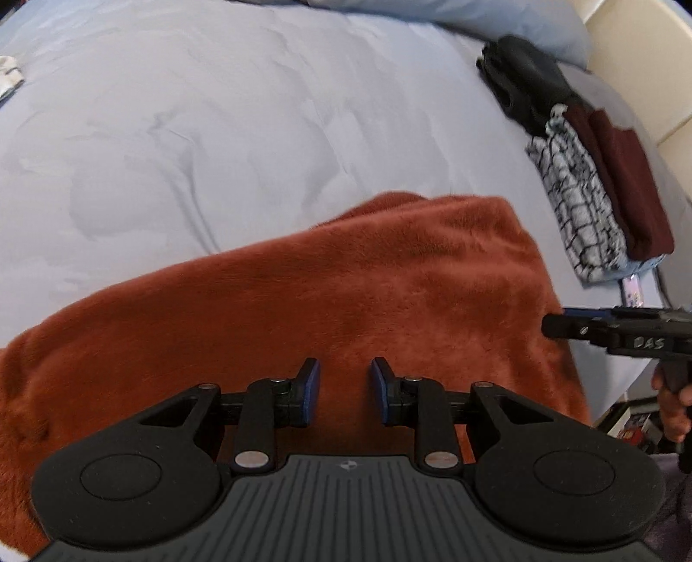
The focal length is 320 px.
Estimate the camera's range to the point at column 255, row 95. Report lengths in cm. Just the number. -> 28.2
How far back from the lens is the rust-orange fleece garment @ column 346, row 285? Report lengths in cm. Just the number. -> 15.9
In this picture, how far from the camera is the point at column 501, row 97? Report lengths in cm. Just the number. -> 41.4
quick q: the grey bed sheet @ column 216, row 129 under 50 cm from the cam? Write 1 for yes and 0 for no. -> 1
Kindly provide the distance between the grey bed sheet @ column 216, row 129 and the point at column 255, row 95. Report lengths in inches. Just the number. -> 2.6
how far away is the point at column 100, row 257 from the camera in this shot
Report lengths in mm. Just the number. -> 187
